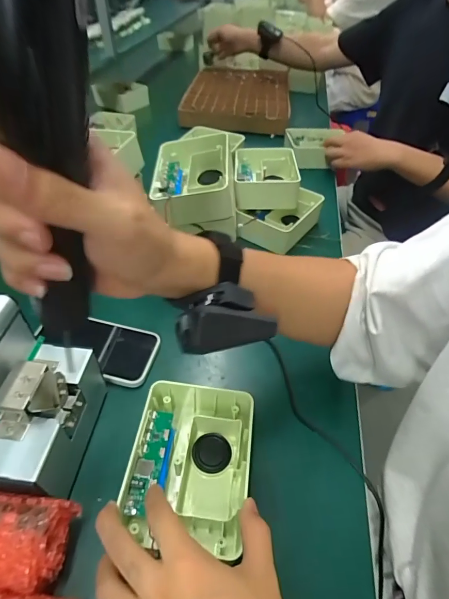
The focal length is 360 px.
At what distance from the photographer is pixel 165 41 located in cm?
161.0

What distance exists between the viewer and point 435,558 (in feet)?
0.908

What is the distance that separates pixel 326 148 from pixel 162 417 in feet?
2.202

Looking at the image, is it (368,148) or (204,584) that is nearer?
(204,584)

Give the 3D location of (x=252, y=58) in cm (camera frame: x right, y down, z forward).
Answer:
(9.5, -81.8, 121.6)

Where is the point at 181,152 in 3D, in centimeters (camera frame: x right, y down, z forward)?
(-6.5, -22.3, 54.5)

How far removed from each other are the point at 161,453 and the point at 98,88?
3.714ft

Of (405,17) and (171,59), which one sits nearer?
(405,17)

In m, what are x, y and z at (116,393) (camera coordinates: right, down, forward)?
(-0.123, 0.107, 0.411)

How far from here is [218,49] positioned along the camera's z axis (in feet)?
3.511

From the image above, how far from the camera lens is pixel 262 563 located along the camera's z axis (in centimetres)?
24.4

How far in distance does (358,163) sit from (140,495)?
0.714 m

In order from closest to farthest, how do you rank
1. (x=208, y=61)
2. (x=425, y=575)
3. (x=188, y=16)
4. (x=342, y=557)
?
(x=425, y=575), (x=342, y=557), (x=208, y=61), (x=188, y=16)

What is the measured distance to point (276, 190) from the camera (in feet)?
1.881

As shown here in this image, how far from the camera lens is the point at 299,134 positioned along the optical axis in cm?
84.7

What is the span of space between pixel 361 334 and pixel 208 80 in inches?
41.24

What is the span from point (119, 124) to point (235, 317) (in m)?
0.826

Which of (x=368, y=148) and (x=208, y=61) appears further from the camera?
(x=208, y=61)

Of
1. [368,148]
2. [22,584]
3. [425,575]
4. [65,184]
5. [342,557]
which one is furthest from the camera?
[368,148]

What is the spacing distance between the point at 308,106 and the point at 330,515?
117.9 centimetres

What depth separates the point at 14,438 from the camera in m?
0.285

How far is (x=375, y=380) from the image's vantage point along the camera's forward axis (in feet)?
1.169

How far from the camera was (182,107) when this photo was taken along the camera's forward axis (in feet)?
2.992
